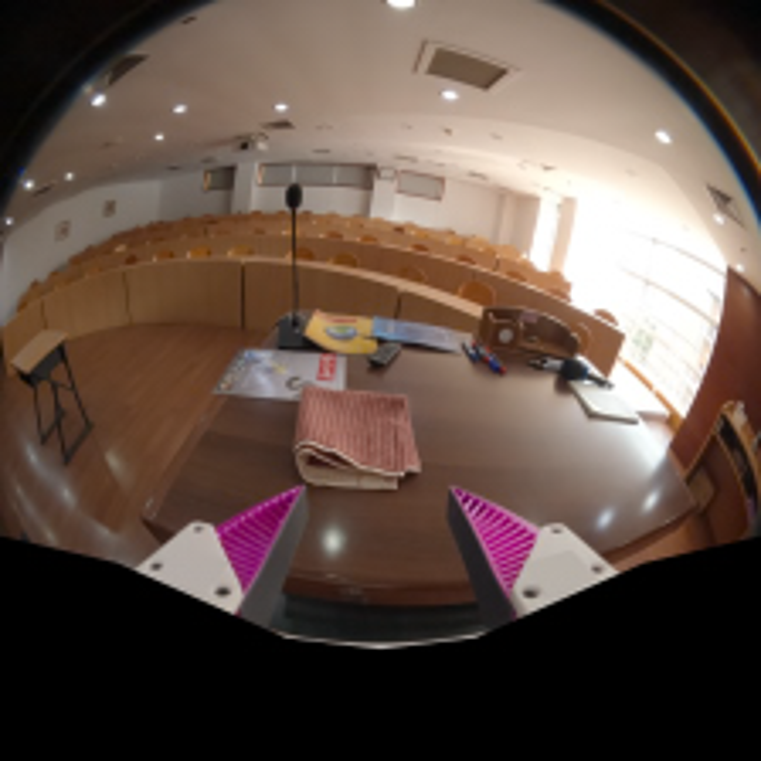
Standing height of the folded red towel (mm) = 62
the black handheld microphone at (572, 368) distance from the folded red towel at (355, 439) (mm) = 796
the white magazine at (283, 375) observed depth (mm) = 642
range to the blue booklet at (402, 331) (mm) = 954
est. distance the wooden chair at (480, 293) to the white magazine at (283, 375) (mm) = 2636
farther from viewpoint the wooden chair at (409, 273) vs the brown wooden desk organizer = wooden chair
